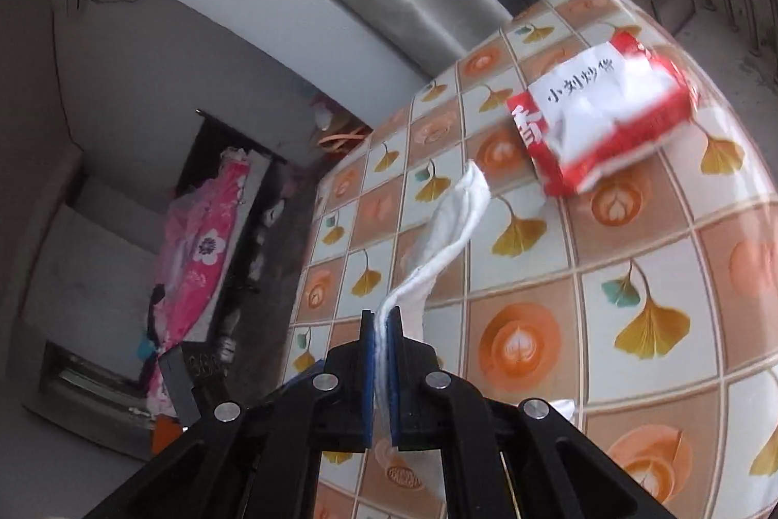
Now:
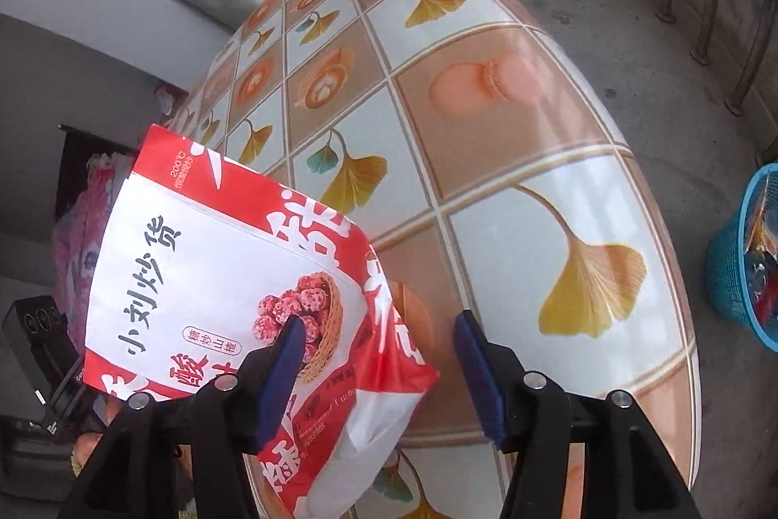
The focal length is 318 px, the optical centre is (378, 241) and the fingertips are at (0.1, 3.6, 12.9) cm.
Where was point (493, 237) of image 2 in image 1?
[747, 406]
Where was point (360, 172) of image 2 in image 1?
[663, 322]
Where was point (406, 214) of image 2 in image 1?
[699, 375]
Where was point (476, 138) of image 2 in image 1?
[756, 321]
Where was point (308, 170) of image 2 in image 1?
[603, 297]
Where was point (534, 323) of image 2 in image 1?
[748, 470]
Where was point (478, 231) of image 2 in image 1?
[741, 401]
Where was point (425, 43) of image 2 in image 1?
[722, 200]
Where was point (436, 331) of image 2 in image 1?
[693, 473]
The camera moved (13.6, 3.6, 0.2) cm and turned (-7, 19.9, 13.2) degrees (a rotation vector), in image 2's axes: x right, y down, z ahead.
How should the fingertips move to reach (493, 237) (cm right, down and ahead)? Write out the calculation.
Match in image 1: (747, 406)
Lens distortion: too large to triangulate
Depth ≈ 12.9 cm
Right of the camera ≈ 4.9 cm
Down from the camera ≈ -0.2 cm
From the fingertips = (right, down, depth) − fingertips = (4.9, -0.2, 12.9) − (0.1, 3.6, 12.9) = (4.8, -3.8, 0.0) cm
Between the fingers? no
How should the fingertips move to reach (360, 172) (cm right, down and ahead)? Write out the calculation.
Match in image 1: (663, 322)
Lens distortion: too large to triangulate
Depth ≈ 18.4 cm
Right of the camera = (x − centre x) × depth ÷ focal length = (360 − 378) × 18.4 ÷ 318 = -1.0 cm
Down from the camera = (y − centre y) × depth ÷ focal length = (172 − 241) × 18.4 ÷ 318 = -4.0 cm
From the fingertips = (right, down, depth) − fingertips = (-1.0, -4.0, 18.4) − (0.1, 3.6, 12.9) = (-1.1, -7.6, 5.5) cm
Between the fingers? no
